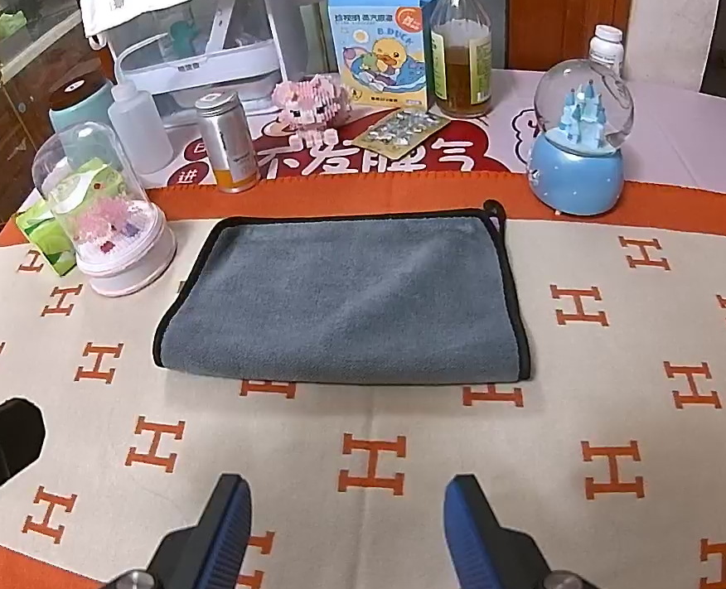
> Estimate, in the real 3D scene, the distance from point <389, 17> to point <147, 165>. Report lengths in centimetres. No need to be exact. Format: JSON
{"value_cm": 37}
> Out of point <65, 521> and point <598, 305>, which is closer in? Format: JSON
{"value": "point <65, 521>"}
> Guess how far point <190, 334> is from the lens. Report lengths in centimetres. No need to be exact. Format: JSON
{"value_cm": 40}
> Please verify whether the lens is less than 100 cm from point <505, 77>. Format: JSON
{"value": true}
